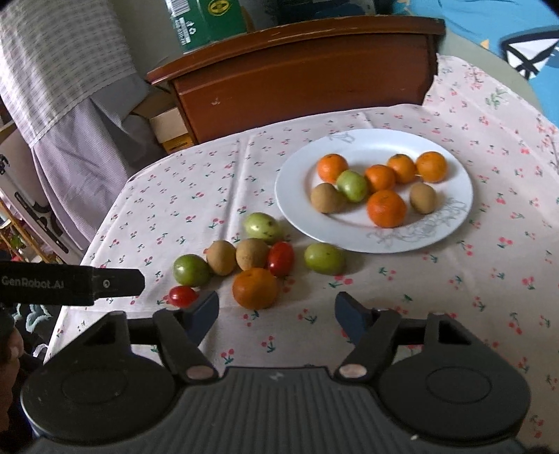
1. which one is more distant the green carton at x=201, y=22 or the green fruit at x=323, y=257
Of the green carton at x=201, y=22 and the green fruit at x=323, y=257, the one farther from the camera is the green carton.
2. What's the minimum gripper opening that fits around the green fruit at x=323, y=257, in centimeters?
Side to side, the width of the green fruit at x=323, y=257 is about 3.0 centimeters.
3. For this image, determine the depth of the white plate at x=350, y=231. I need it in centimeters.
The range from the camera to the white plate at x=350, y=231 is 20.7 centimeters.
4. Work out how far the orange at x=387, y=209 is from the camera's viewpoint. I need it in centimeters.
The z-distance from the camera to the orange at x=387, y=209 is 19.2 centimeters.
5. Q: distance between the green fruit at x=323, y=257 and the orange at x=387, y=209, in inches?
As the crow flies, the green fruit at x=323, y=257 to the orange at x=387, y=209 is 2.6 inches.
